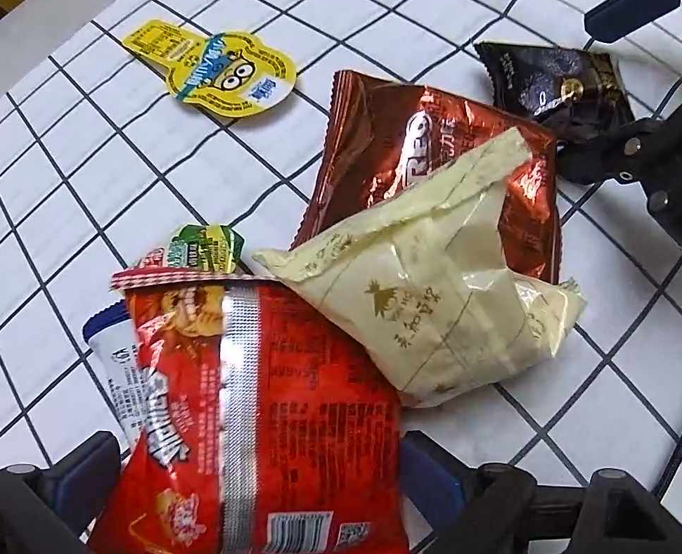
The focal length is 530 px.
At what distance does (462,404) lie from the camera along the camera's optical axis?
0.167 metres

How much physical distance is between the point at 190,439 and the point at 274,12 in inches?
9.22

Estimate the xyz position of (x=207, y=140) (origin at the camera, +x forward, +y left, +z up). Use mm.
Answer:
(230, 60, 63)

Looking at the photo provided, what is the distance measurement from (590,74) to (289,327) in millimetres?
155

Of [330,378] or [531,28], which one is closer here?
[330,378]

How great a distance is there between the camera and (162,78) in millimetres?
255

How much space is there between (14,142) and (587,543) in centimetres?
32.0

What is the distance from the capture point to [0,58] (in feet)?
1.001

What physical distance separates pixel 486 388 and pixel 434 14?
189mm

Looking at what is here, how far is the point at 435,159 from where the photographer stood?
0.524ft

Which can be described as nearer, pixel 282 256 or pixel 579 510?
pixel 579 510

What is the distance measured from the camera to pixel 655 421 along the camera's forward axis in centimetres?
15.5

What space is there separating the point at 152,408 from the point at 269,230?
0.098 metres

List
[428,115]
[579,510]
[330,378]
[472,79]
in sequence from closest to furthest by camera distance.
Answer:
[579,510]
[330,378]
[428,115]
[472,79]

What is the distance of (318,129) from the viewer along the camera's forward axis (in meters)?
0.224

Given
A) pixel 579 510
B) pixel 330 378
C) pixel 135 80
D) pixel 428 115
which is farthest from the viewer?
pixel 135 80

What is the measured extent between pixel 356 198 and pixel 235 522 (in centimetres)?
10.4

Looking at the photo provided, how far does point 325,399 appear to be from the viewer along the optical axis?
0.139 metres

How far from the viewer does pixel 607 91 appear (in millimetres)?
180

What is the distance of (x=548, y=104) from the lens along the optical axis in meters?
0.183

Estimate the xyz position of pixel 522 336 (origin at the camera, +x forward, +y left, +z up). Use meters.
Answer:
(0.129, -0.047, -0.014)

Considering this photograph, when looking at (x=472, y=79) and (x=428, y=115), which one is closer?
(x=428, y=115)

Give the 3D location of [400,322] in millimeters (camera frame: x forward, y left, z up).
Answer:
(129, -15, -11)
